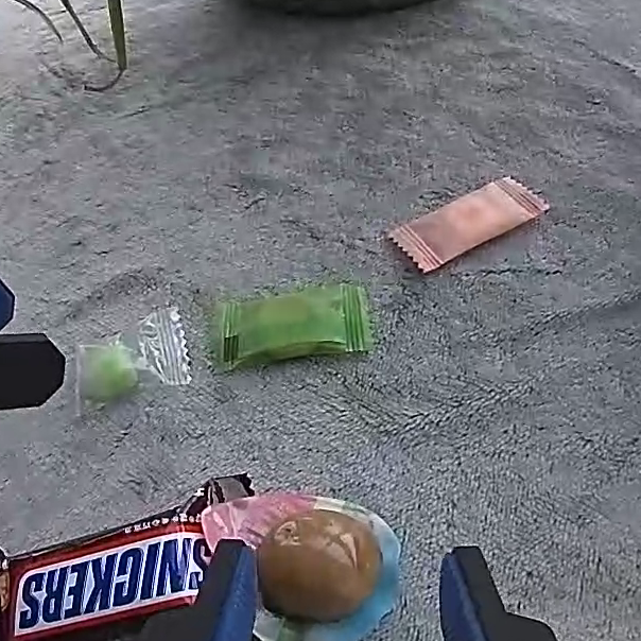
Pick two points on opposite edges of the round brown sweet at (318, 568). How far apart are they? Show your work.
True size ≈ 2.6 cm
Endpoints: (318, 510), (318, 621)
Size in the image = 621 − 510 = 111 px
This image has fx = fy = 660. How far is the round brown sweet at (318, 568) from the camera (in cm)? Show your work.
Distance from the camera = focal length × true size ÷ size in the image = 660 × 2.6 ÷ 111 = 15.5 cm
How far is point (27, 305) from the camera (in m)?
0.22
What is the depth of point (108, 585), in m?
0.14
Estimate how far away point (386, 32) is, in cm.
26.8
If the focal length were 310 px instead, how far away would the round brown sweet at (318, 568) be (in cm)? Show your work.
Distance from the camera = focal length × true size ÷ size in the image = 310 × 2.6 ÷ 111 = 7.3 cm
